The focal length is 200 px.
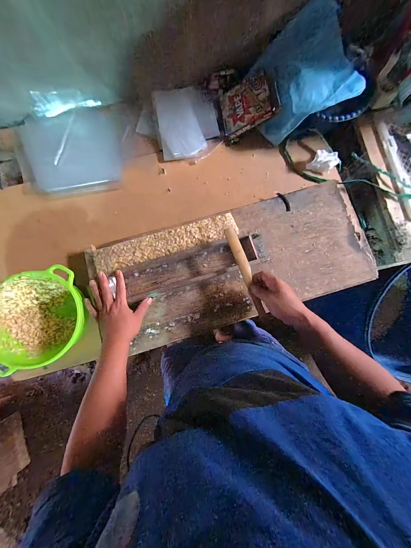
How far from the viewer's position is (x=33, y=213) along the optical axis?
0.583 meters

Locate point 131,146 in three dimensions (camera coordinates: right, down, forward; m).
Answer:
(-0.220, -0.381, 0.611)

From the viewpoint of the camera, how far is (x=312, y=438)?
0.661ft

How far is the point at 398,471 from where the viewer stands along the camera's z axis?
170 mm

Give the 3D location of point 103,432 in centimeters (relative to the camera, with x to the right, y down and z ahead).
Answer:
(-17.6, 27.1, 35.1)

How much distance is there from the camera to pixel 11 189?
59.7 centimetres

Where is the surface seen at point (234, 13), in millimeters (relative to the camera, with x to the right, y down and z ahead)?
(73, -657, 516)

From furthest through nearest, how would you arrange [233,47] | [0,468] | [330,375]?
[0,468]
[233,47]
[330,375]

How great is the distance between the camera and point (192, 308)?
0.538 m

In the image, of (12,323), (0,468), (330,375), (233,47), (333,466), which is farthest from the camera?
(0,468)

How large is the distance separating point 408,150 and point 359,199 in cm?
17.9

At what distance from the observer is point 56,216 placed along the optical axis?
58.7 cm

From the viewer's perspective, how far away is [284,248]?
22.46 inches

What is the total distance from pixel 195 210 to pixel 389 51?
639mm

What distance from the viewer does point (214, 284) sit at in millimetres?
547

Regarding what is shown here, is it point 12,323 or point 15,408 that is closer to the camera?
point 12,323

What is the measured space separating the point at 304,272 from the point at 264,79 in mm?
547

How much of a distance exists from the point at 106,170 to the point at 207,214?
317 millimetres

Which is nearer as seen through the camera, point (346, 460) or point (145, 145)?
point (346, 460)

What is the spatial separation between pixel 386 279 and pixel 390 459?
0.760 meters

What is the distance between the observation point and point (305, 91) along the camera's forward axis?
52.0cm

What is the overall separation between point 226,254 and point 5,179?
701 millimetres
